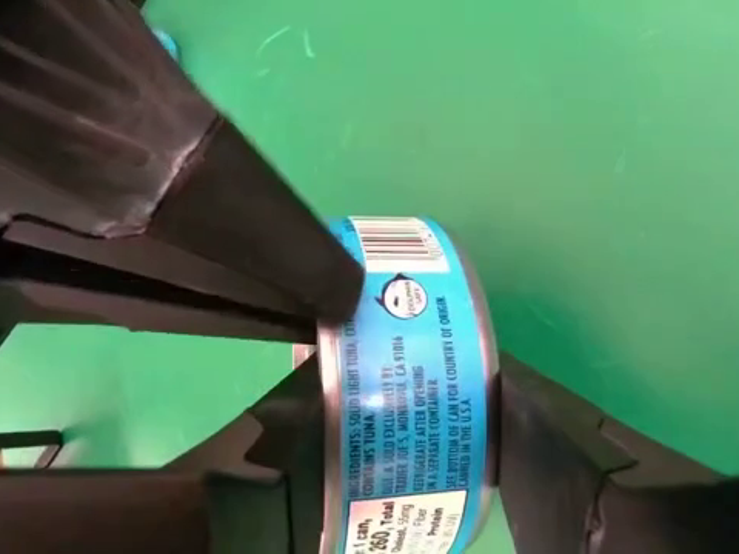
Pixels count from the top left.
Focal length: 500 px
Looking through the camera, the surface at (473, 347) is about 8.6 centimeters away.
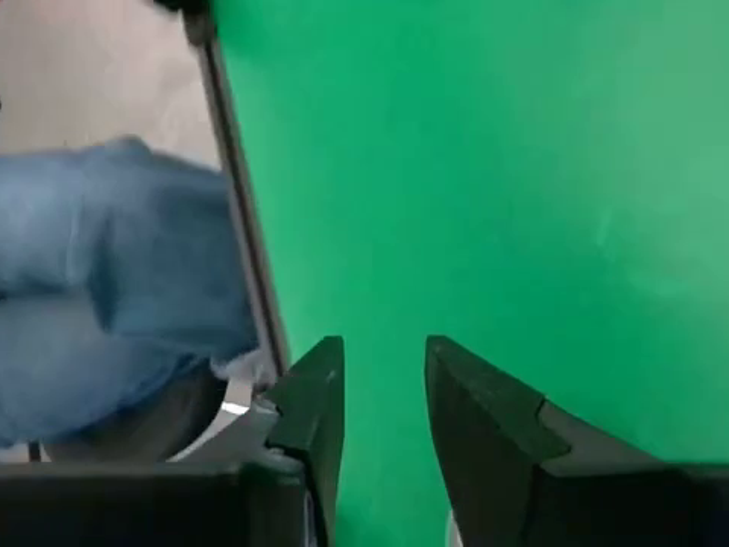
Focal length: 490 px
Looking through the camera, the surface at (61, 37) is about 163.4 centimeters away.
